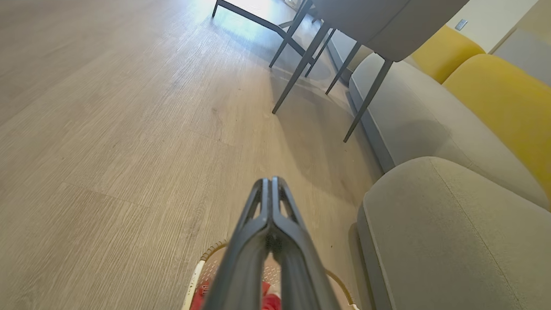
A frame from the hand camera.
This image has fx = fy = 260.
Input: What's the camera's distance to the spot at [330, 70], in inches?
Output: Looks like 76.3 in.
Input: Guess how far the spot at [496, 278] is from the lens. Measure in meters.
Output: Its depth is about 0.426 m.
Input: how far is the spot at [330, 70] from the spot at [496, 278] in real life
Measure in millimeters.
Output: My estimate is 1739 mm.
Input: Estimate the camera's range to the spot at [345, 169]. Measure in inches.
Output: Somewhere near 41.7 in.
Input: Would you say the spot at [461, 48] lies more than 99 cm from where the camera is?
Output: yes
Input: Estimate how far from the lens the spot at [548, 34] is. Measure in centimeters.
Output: That's 181.4 cm.
